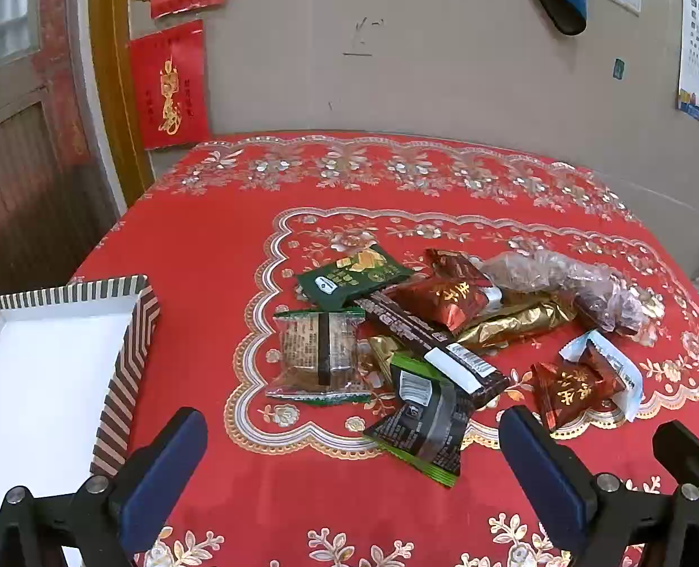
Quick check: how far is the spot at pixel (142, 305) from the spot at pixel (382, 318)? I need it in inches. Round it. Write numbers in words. Seven inches
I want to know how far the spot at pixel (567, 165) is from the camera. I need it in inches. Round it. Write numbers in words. Twenty-five inches
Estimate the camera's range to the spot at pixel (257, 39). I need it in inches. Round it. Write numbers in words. Twenty inches
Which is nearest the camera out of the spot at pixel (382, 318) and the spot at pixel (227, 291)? The spot at pixel (382, 318)
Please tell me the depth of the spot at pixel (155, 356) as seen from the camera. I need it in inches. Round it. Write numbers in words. Nine inches
